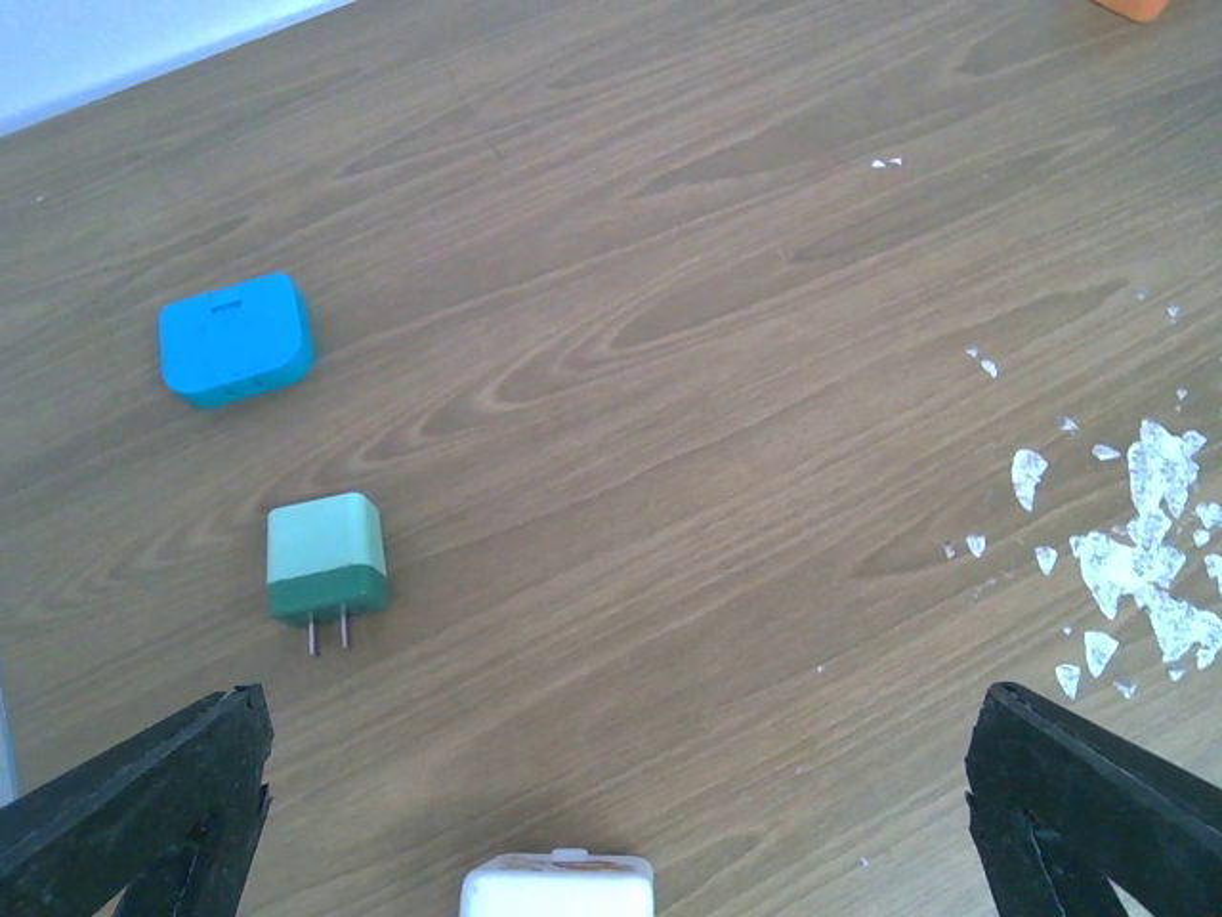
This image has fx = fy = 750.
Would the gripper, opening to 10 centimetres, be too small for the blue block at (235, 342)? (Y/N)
N.

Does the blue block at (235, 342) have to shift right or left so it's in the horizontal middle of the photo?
Right.

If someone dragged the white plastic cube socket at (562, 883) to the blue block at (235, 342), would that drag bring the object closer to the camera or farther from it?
Farther.

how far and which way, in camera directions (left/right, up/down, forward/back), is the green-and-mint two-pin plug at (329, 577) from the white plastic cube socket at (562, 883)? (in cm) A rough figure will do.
9 centimetres to the left, 8 centimetres up and 7 centimetres forward.

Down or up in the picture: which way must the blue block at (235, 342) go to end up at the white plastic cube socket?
Down.

